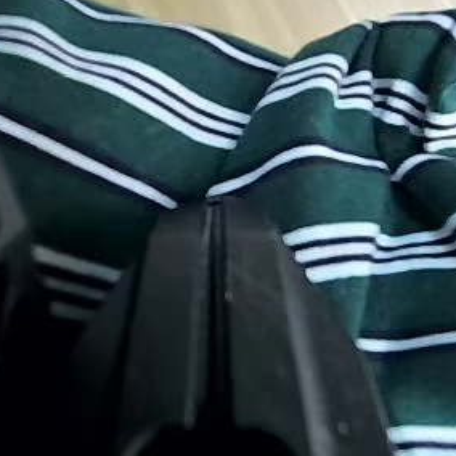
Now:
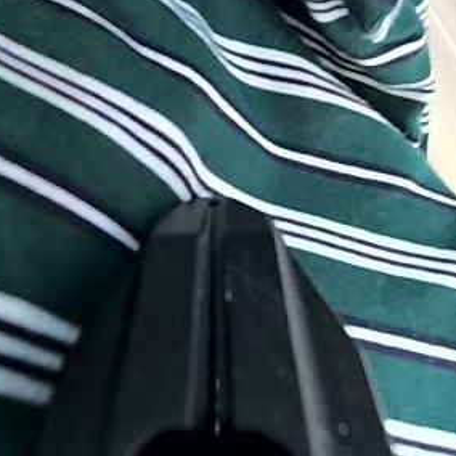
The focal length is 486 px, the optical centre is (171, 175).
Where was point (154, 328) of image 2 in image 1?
on the gripper
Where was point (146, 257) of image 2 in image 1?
on the gripper
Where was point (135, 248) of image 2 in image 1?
on the gripper
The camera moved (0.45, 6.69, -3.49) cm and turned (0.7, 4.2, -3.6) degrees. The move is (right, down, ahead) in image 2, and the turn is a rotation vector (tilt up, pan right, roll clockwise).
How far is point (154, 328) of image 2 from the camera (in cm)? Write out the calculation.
Match in image 1: it moves with the camera, so can't triangulate
Depth ≈ 6.4 cm
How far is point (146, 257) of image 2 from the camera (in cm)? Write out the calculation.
Match in image 1: it moves with the camera, so can't triangulate
Depth ≈ 7.7 cm
